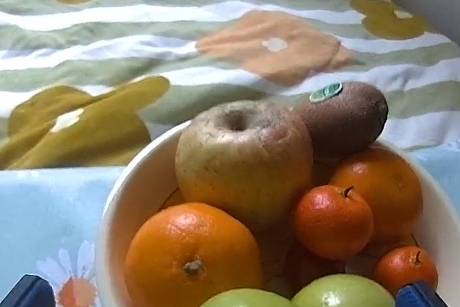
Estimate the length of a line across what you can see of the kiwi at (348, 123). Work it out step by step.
Actual size: about 3.9 cm
Edges: (331, 86), (361, 150)
Size in pixels = sqrt((361 - 331)^2 + (150 - 86)^2) = 71 px
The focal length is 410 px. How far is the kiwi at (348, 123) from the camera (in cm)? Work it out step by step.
Depth = focal length * actual size / size in pixels = 410 * 3.9 / 71 = 22.5 cm
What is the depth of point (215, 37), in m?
0.74
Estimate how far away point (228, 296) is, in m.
0.13
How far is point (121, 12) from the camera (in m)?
0.78
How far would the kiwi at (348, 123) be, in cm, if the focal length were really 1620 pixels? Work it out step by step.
Depth = focal length * actual size / size in pixels = 1620 * 3.9 / 71 = 89.0 cm
